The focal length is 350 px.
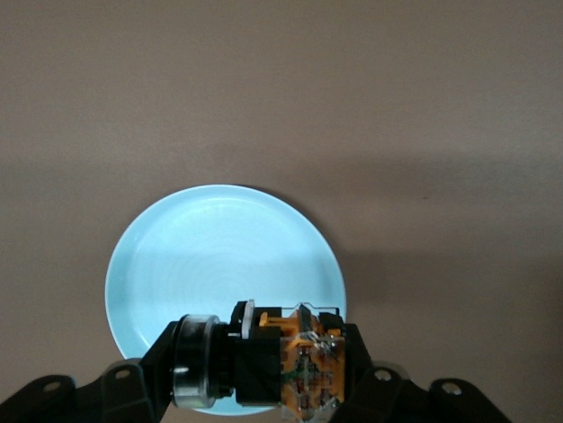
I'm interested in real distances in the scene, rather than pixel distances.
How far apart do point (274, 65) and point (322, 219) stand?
12.0 cm

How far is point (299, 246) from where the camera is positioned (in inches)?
10.45

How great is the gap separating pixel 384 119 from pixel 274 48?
0.096 meters

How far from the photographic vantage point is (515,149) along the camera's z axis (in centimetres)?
25.8

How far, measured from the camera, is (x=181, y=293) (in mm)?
278

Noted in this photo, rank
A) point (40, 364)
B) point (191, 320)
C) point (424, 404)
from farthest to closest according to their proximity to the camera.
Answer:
1. point (40, 364)
2. point (191, 320)
3. point (424, 404)

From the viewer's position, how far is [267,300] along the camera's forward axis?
0.904 feet

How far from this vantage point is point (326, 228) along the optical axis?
0.893 feet

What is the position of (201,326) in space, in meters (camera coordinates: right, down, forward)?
(-0.031, 0.044, 0.133)

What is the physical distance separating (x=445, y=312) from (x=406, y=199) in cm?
9.8

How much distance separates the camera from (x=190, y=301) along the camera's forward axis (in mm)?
278

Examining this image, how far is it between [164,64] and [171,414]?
290mm

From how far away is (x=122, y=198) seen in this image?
0.277 meters

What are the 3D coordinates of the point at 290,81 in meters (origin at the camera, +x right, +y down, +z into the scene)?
(0.006, -0.096, 0.259)

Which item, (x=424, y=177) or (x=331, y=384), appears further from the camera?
(x=424, y=177)

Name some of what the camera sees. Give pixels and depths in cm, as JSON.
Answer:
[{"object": "switch", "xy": [303, 366], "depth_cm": 12.4}, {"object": "plate", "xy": [218, 258], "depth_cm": 27.3}]

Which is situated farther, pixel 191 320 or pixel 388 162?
pixel 388 162

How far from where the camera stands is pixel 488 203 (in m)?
0.264
